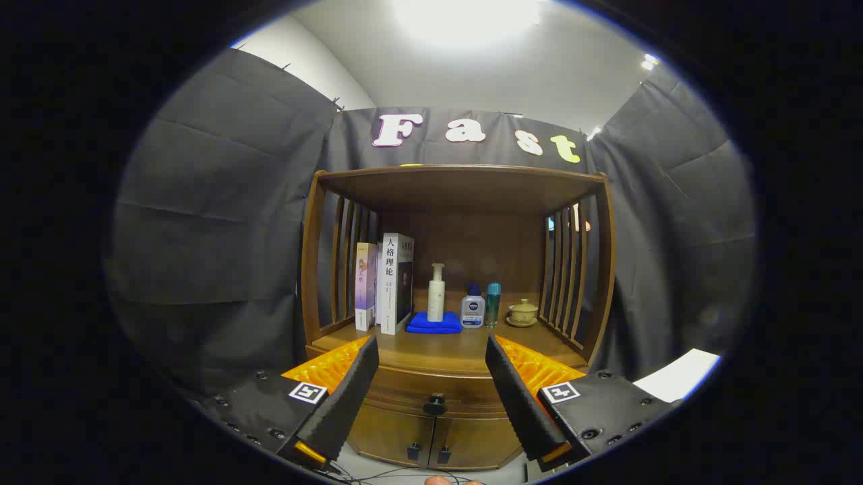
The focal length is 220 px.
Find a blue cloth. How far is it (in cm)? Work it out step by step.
Pixel: (421, 325)
Endpoints: (409, 322), (460, 322)
Size in the image = 460 - 409 = 51 px
Physical size ≈ 12.7 cm
Depth = focal length · physical size / size in the image = 220 · 12.7 / 51 = 54.8 cm
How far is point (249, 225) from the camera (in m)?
0.69
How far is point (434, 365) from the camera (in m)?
0.34
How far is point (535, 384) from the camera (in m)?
0.08
